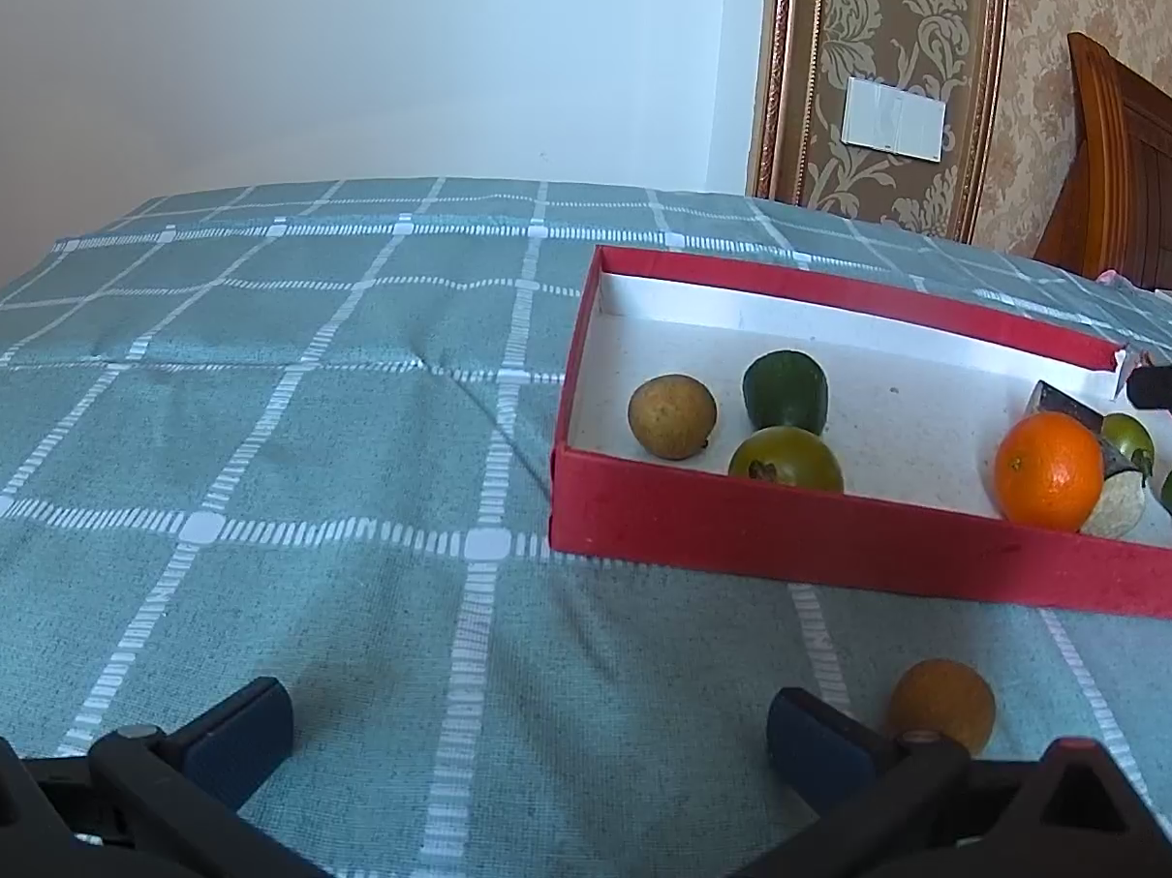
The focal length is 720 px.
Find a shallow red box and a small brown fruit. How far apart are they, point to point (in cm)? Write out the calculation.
Shallow red box: at (929, 530), depth ≈ 17.1 cm
Small brown fruit: at (671, 412), depth ≈ 22.2 cm
Difference across the image ≈ 7.2 cm
Depth difference = 22.2 − 17.1 = 5.1 cm
Total distance = √(difference across the image² + depth difference²) = √(7.2² + 5.1²) = 8.8 cm
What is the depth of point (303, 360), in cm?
29.5
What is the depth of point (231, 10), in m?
0.597
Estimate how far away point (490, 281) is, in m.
0.372
